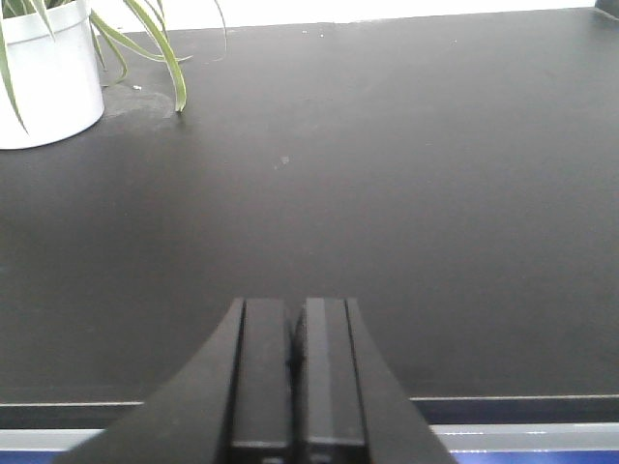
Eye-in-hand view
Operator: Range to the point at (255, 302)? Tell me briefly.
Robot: The point at (255, 302) appears at a camera distance of 11cm.
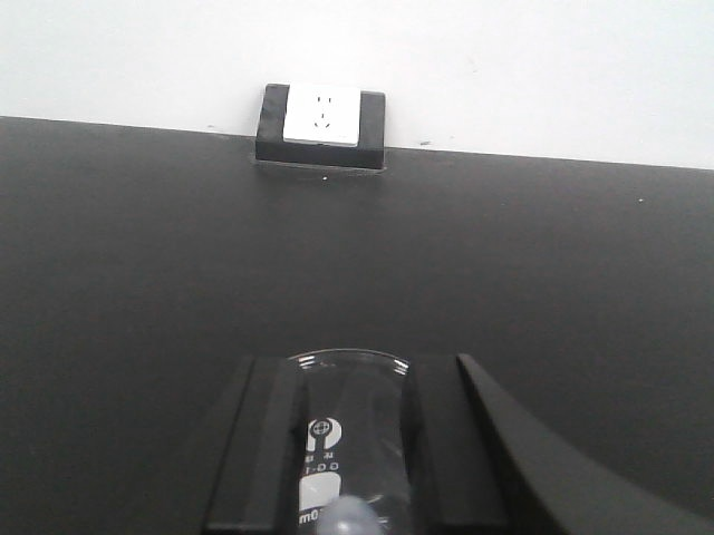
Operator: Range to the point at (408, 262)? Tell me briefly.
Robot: The point at (408, 262) appears at a camera distance of 45cm.
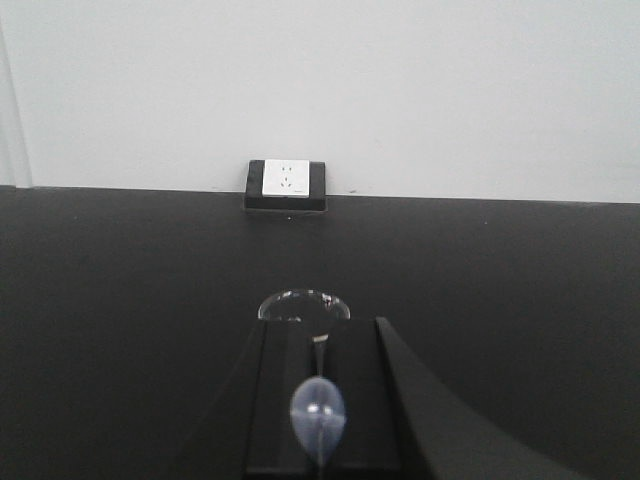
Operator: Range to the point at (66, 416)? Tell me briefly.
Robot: The point at (66, 416) appears at a camera distance of 42cm.
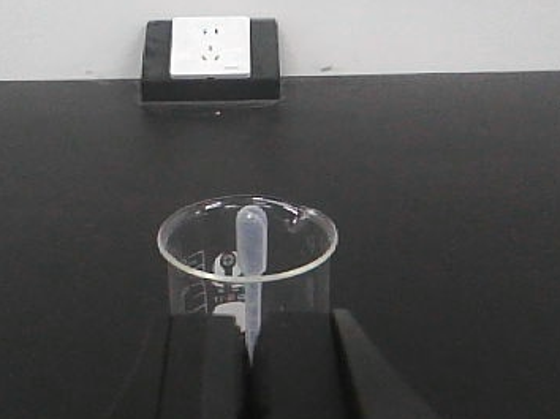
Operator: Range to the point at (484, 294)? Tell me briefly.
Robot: The point at (484, 294) appears at a camera distance of 47cm.
